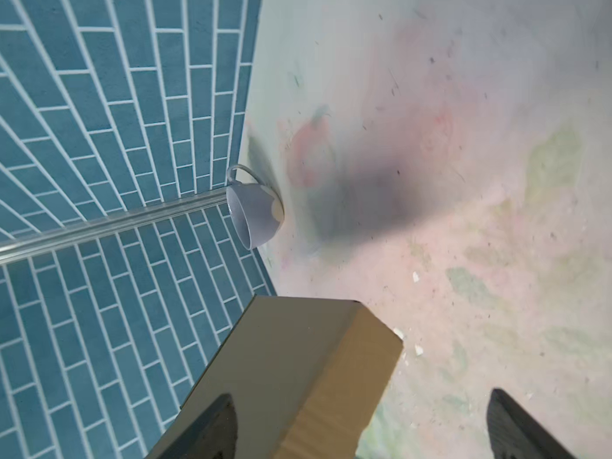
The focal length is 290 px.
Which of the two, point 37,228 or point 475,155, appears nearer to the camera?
point 475,155

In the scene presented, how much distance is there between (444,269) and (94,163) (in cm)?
67.0

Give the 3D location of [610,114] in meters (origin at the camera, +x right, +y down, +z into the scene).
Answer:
(0.160, -0.057, 0.132)

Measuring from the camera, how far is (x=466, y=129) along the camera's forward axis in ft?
0.682

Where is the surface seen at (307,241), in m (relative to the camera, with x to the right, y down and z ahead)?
(0.007, 0.022, 0.548)

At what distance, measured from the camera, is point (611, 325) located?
155 mm

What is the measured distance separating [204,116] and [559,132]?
2.048 feet

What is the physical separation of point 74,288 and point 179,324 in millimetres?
238

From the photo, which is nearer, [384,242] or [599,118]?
[599,118]

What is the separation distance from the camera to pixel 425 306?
0.308 meters

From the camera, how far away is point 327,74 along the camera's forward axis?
343 millimetres

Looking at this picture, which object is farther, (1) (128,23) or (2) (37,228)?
(2) (37,228)

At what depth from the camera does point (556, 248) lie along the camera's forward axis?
6.81 inches

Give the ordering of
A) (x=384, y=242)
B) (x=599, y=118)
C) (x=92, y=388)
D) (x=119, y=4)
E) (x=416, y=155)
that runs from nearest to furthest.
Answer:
1. (x=599, y=118)
2. (x=416, y=155)
3. (x=384, y=242)
4. (x=119, y=4)
5. (x=92, y=388)

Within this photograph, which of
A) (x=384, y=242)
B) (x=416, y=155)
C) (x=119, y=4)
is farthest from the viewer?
(x=119, y=4)

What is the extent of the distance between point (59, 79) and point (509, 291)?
61.1 centimetres

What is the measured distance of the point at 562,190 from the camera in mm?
161

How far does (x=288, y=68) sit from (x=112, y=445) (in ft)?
2.614

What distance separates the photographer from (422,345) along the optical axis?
33.1cm

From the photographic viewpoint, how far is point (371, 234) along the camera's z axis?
0.359 m

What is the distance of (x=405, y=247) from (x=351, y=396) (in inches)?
7.40

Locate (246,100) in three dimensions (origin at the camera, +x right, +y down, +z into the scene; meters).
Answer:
(-0.118, -0.251, 0.653)

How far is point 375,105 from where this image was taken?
0.288 metres
